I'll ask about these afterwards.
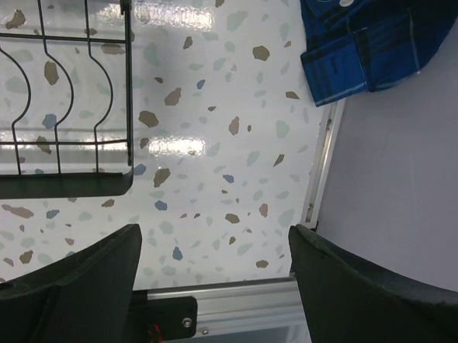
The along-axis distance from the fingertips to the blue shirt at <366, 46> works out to 8.6 inches.
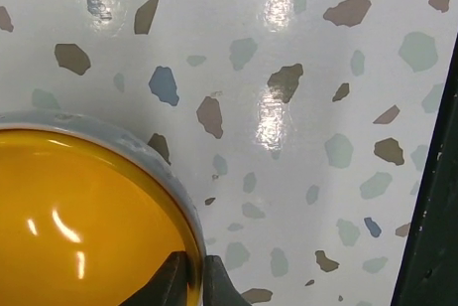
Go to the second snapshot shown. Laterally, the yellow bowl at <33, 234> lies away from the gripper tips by 2.7 inches left.
